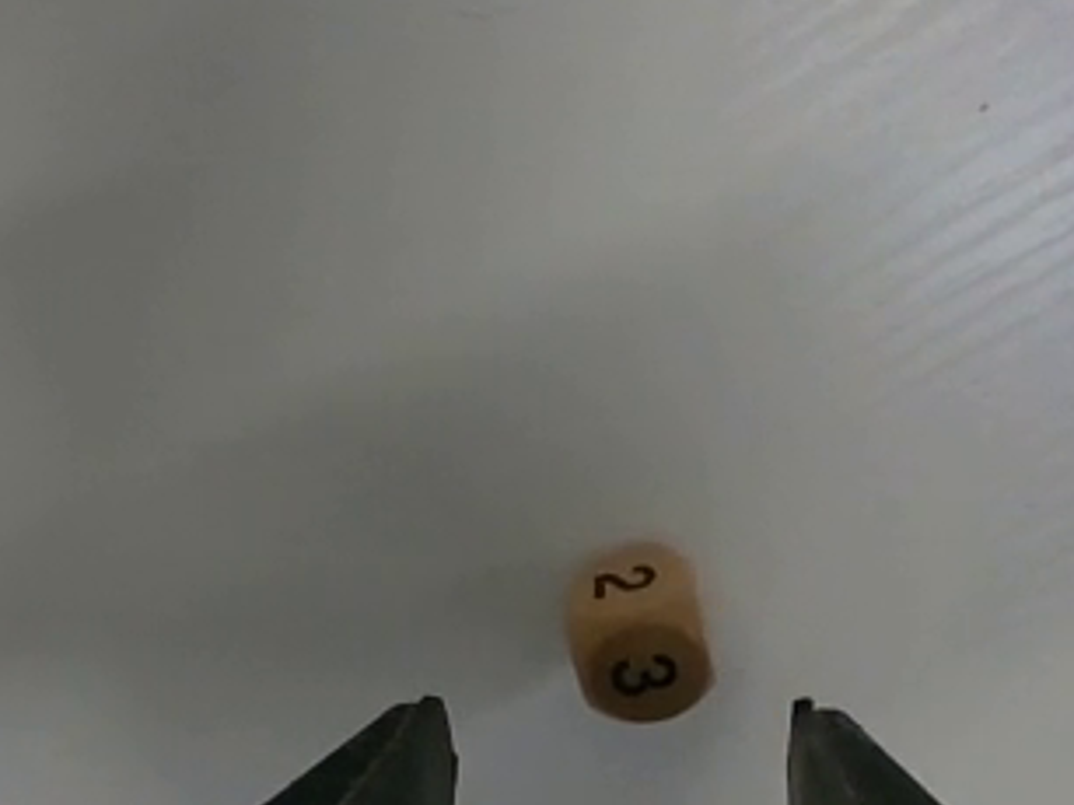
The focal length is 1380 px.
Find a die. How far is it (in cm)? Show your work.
Pixel: (641, 659)
Opposite edges: (617, 547), (655, 718)
Apparent size = √((655 − 617)² + (718 − 547)²) = 175 px
True size ≈ 2.1 cm
Distance = focal length × true size / apparent size = 1380 × 2.1 / 175 = 16.6 cm
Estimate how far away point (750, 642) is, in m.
0.173
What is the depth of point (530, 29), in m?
0.134
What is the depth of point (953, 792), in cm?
18.9
